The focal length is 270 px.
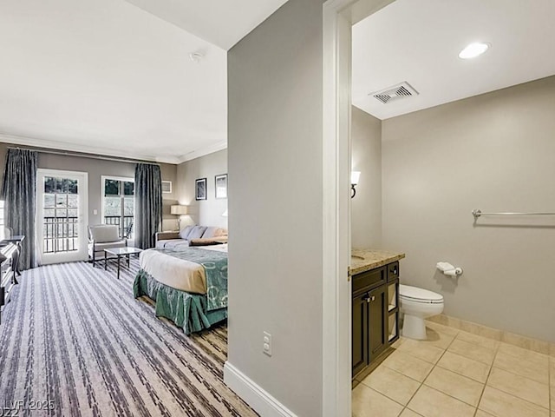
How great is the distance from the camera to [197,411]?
1.62 m

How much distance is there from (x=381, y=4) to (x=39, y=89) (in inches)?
149

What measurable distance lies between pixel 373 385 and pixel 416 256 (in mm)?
1626

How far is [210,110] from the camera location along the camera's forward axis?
3.83 meters

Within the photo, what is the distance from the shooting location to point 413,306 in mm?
2480

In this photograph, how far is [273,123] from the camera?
1570 mm

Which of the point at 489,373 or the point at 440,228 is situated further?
the point at 440,228

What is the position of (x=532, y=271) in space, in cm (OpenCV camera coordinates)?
(226, 56, 236)

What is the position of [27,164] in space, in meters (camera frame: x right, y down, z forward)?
(-4.99, -0.87, 5.31)

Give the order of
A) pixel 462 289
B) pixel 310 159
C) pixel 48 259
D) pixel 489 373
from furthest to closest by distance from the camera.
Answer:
pixel 48 259
pixel 462 289
pixel 489 373
pixel 310 159

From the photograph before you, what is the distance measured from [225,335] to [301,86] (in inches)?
92.8

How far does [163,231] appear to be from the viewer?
23.4ft

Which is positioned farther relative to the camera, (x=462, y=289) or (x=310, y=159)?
(x=462, y=289)

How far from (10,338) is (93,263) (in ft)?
11.1

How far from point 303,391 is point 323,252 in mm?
751

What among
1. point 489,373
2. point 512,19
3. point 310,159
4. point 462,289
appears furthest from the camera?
point 462,289

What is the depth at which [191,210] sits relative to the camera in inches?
279

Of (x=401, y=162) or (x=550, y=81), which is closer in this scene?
(x=550, y=81)

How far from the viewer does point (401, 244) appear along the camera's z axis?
10.4 feet

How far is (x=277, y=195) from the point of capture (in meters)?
1.54

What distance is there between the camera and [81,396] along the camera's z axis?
1740 mm

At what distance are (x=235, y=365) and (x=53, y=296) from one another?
3302 mm

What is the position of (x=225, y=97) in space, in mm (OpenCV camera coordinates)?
(-666, -1404, 3385)
